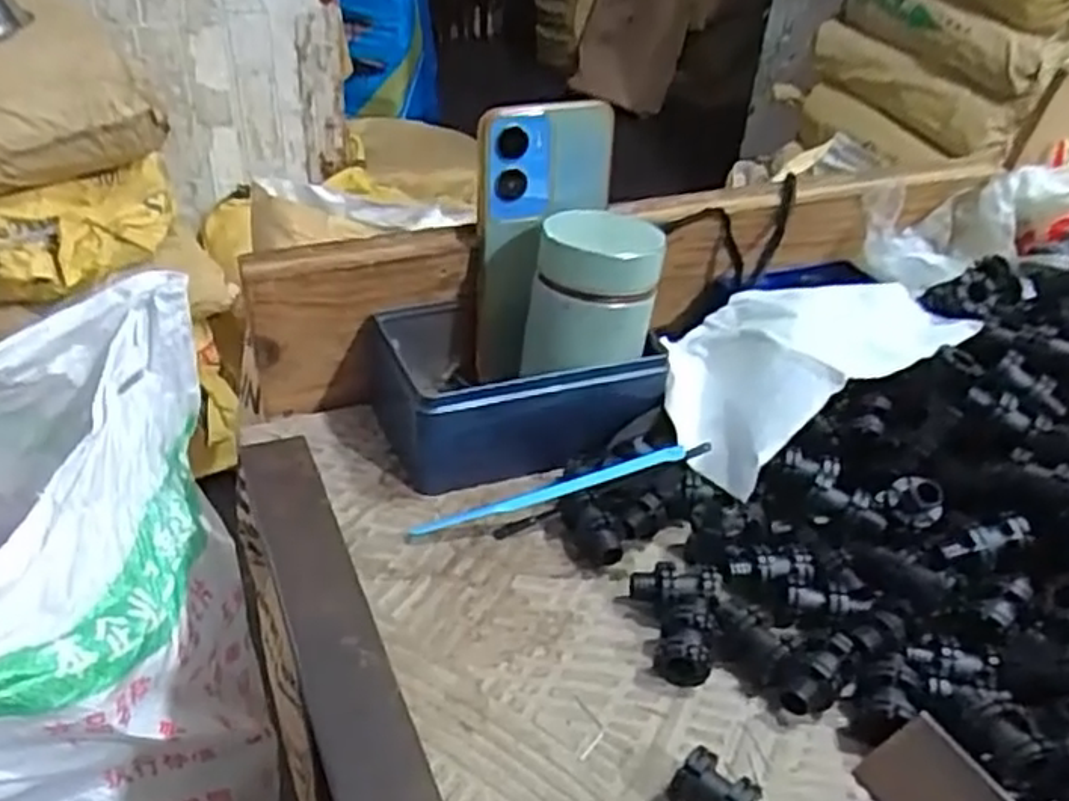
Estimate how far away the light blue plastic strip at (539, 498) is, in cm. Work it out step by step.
Endpoints: (407, 537), (698, 447)
Real span ~ 15.1 cm
Apparent span = sqrt((698 - 407)**2 + (537 - 447)**2) = 305 px
Focal length ~ 890 px
Distance = focal length * real span / apparent span = 890 * 15.1 / 305 = 44.1 cm
